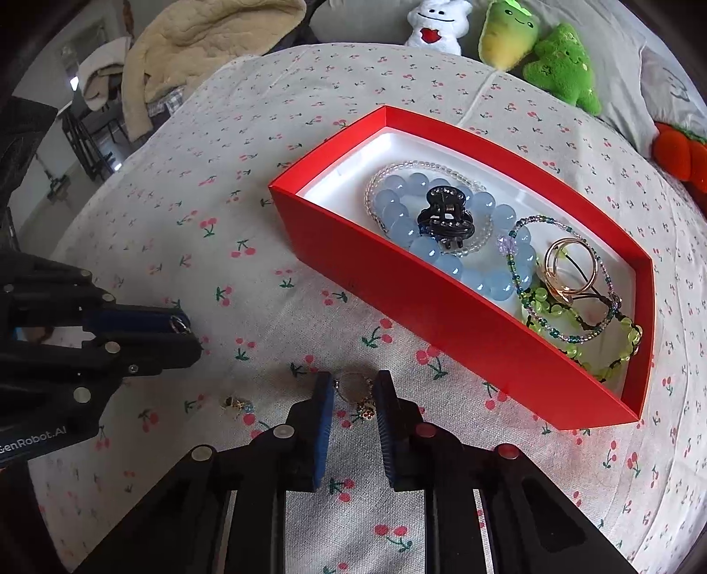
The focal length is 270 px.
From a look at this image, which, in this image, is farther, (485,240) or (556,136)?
(556,136)

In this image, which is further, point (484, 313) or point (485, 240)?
point (485, 240)

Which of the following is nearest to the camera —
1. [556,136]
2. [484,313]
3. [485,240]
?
[484,313]

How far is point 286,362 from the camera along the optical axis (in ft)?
0.404

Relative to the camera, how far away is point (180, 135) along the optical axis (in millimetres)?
270

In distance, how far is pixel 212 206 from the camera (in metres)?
0.168

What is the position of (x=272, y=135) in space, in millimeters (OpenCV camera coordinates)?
(-79, -168, 214)

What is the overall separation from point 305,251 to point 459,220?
0.251ft

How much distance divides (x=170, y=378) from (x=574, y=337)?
19.0cm

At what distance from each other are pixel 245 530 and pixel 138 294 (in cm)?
16.7

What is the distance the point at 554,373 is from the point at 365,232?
0.082 meters

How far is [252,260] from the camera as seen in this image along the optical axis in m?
0.147

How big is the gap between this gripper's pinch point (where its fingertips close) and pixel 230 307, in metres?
0.077

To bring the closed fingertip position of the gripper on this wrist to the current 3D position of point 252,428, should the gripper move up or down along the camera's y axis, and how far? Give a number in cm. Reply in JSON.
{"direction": "down", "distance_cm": 1.8}

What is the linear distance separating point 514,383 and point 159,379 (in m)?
0.177

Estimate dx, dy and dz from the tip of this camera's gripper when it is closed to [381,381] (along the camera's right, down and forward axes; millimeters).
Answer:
(9, -8, -25)

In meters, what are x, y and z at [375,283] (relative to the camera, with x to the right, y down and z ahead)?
(0.009, -0.011, 0.112)

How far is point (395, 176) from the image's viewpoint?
0.118m

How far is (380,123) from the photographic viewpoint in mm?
132

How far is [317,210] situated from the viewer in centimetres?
9.4

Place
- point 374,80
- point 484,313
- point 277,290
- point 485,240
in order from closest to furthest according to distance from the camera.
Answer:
point 484,313 → point 485,240 → point 277,290 → point 374,80

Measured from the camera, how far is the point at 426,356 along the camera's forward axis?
124mm

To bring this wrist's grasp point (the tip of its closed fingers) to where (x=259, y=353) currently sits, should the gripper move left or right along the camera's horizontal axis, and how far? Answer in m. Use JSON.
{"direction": "left", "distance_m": 0.047}

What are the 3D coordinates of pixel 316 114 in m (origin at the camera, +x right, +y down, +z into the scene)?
(-0.039, -0.198, 0.221)

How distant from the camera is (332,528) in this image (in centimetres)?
8.9

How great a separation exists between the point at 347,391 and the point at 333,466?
0.034 metres
